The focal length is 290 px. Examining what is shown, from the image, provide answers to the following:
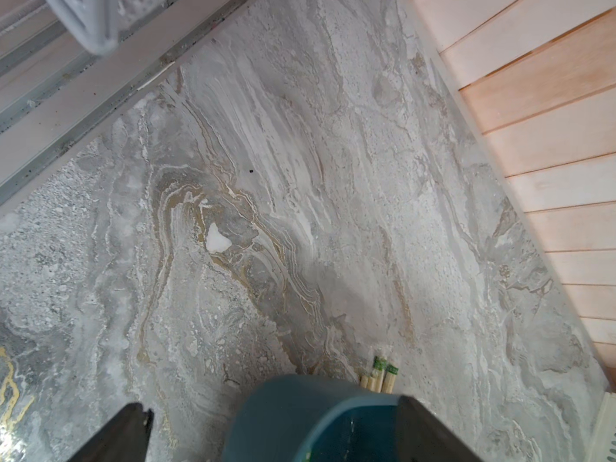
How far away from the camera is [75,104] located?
0.595 feet

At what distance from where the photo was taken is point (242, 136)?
226 mm

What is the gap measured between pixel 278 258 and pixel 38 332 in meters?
0.163

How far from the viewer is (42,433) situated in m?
0.149

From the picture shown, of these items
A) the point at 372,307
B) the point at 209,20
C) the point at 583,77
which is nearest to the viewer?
the point at 209,20

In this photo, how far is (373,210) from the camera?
11.50 inches

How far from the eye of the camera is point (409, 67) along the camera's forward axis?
12.89 inches

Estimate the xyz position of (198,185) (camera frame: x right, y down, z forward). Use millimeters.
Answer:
(-81, -31, 206)

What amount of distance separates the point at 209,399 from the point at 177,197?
5.47 inches

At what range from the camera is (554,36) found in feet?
1.050

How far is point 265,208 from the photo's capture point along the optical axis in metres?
0.233

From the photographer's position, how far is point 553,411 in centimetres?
44.8

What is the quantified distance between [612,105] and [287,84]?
1.059ft

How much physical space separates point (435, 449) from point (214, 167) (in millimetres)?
196

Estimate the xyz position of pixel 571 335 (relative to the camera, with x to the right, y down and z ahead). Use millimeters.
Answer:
(382, 145, 479)

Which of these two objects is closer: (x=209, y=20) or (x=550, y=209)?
(x=209, y=20)

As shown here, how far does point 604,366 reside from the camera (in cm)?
56.9

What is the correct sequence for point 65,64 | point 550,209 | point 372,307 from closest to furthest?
point 65,64, point 372,307, point 550,209

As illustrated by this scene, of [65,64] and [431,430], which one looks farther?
[65,64]

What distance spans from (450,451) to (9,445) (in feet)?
0.740

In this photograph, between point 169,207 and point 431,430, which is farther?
point 169,207

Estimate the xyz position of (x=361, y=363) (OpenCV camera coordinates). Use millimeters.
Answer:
(48, 116, 275)

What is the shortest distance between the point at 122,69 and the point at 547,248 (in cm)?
57.1
